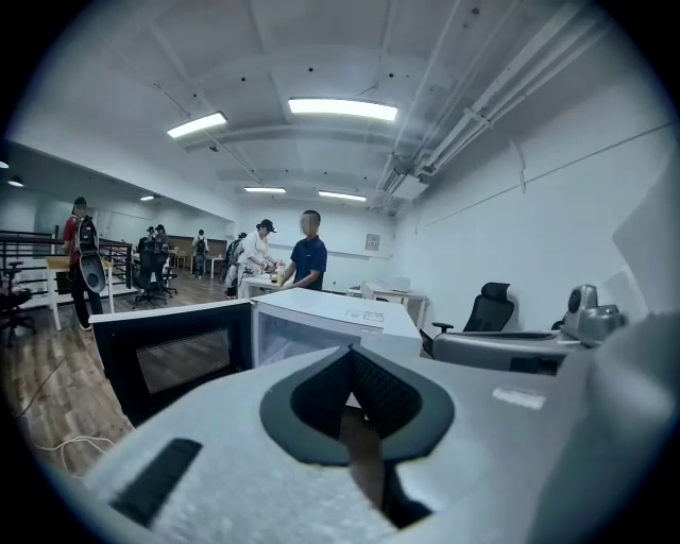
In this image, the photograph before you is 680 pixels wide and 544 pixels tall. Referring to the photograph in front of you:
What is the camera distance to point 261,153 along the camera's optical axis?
3159mm

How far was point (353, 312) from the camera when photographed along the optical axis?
412 millimetres

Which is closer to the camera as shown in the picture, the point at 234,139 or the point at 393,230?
the point at 234,139

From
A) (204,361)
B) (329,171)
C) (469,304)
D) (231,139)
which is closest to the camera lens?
(204,361)

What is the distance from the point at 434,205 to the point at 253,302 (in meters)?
3.61

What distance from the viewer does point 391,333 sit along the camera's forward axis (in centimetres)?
30.5

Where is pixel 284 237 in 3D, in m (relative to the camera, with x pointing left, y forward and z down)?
(2.067, 5.365, -1.152)

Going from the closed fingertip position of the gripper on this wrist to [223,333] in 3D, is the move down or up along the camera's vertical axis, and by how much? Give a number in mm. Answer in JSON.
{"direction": "down", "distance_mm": 99}

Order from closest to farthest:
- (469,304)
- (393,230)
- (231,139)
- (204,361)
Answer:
1. (204,361)
2. (469,304)
3. (231,139)
4. (393,230)

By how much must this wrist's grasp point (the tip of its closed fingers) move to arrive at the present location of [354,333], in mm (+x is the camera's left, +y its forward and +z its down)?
(-16, 228, 85)

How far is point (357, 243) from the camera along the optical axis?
5.49 metres

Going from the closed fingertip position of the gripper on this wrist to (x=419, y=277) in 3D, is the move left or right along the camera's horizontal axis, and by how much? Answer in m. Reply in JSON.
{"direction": "right", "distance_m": 1.624}

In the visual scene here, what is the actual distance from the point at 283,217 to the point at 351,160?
3123 mm

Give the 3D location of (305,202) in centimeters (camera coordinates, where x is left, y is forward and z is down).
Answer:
(132.4, 529.2, -238.1)

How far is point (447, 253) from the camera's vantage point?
2389 millimetres

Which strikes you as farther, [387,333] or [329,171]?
[329,171]

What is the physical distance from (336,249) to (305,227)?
13.400 feet

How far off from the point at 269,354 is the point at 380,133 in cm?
338.1

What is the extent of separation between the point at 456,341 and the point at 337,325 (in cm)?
26.3

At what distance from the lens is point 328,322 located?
1.154 feet

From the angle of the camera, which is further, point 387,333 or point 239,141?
point 239,141

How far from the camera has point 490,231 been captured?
1.53m

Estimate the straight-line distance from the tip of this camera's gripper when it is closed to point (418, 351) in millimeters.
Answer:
247

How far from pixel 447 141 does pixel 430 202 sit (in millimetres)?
1730

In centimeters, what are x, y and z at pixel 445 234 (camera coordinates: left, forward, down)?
(-177.8, 248.6, -62.8)

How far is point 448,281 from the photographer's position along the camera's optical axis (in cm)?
227.3

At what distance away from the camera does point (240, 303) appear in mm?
358
